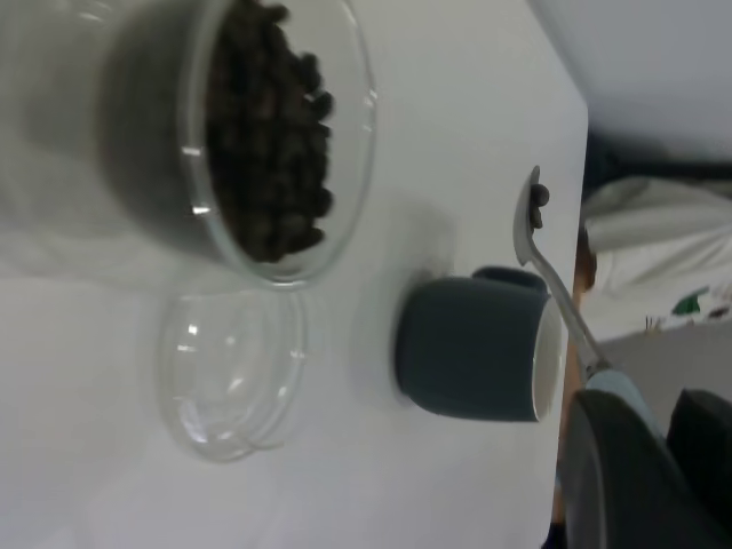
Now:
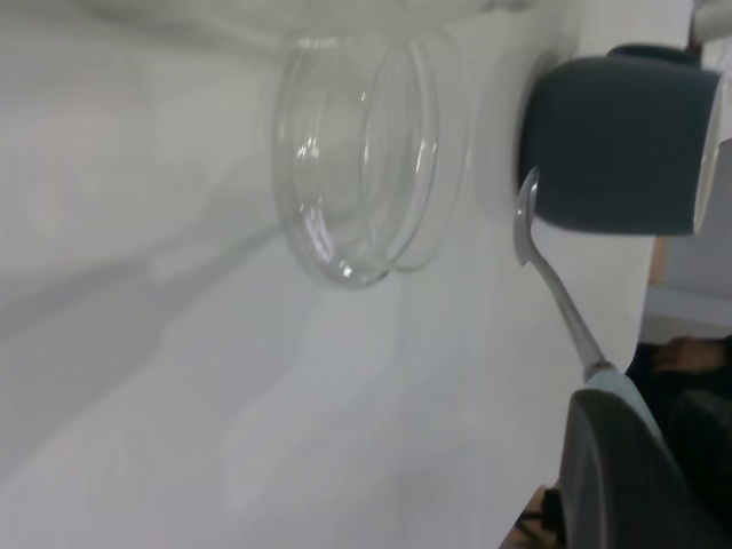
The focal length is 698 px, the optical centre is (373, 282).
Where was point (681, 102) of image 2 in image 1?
[518, 316]
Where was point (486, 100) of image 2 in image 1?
[363, 307]
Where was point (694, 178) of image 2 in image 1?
[531, 378]
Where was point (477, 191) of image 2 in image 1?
[355, 381]
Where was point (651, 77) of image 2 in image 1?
[498, 294]
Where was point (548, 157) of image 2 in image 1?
[419, 354]
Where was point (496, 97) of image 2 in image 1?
[373, 305]
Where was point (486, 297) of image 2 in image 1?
[366, 474]
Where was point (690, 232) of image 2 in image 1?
[535, 420]
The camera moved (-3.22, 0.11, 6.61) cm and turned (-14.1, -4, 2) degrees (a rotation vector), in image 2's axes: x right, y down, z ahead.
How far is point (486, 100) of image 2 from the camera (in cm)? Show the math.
Same point in image 1: (363, 307)
Lens distortion: small
With the camera's turn undone = (363, 307) rotated by (14.1, 4, -2) degrees = (410, 132)
Disparity in x = 410 - 486 = -76 px
Pixels from centre = 410 - 373 = 37 px
Depth = (focal length * move right - pixels from centre * move ahead) / disparity = (698 * (-3.22) - 37 * 6.61) / (-76) = (-2247.56 - 244.57) / (-76) = -2492.13 / (-76) = 32.8 cm
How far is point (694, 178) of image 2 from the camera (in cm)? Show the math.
Same point in image 1: (531, 378)
Lens distortion: small
With the camera's turn undone = (531, 378) rotated by (14.1, 4, -2) degrees = (583, 199)
Disparity in x = 583 - 694 = -111 px
Pixels from centre = 583 - 373 = 210 px
Depth = (focal length * move right - pixels from centre * move ahead) / disparity = (698 * (-3.22) - 210 * 6.61) / (-111) = (-2247.56 - 1388.1) / (-111) = -3635.66 / (-111) = 32.8 cm
